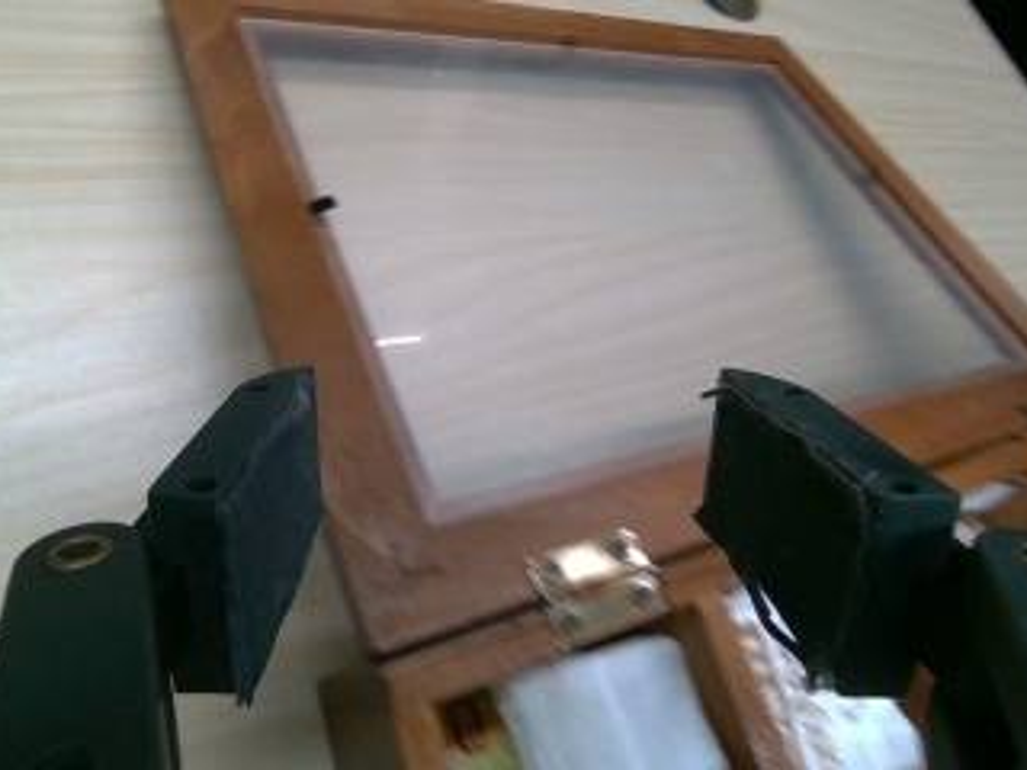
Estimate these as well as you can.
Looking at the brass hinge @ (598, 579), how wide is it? 0.017 meters
